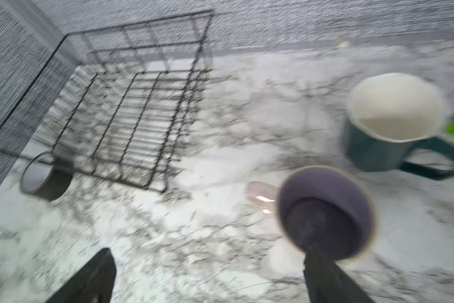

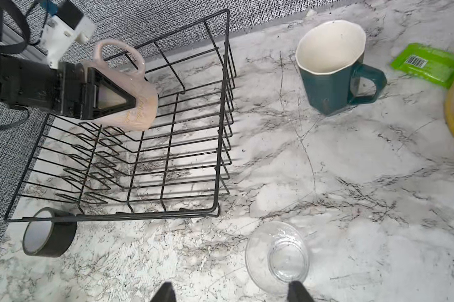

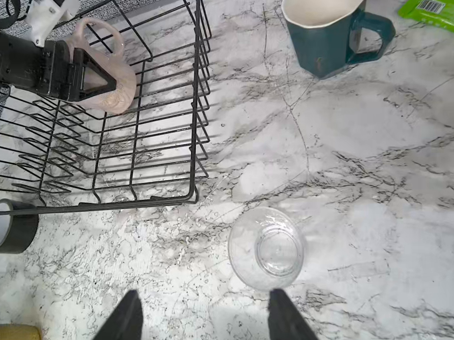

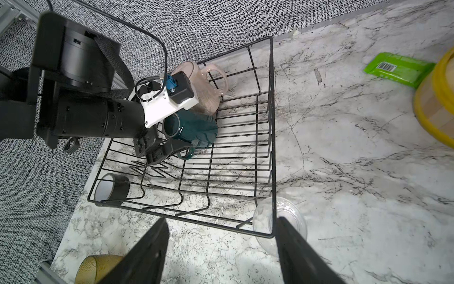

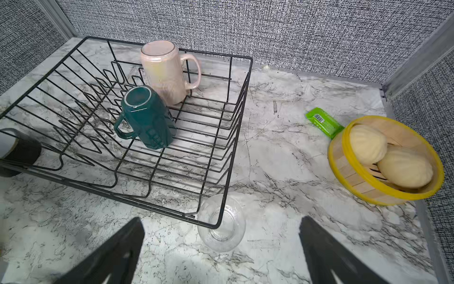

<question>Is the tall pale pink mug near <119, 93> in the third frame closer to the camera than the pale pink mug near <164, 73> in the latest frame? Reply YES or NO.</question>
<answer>NO</answer>
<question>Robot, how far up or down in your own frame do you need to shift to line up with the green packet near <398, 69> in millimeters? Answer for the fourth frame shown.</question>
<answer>up 63</answer>
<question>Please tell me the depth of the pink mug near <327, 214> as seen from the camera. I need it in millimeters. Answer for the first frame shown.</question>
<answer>305</answer>
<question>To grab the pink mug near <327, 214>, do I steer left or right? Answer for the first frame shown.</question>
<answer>right</answer>
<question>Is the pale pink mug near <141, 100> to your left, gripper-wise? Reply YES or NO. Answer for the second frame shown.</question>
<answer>YES</answer>
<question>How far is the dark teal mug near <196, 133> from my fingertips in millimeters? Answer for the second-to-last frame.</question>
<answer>250</answer>
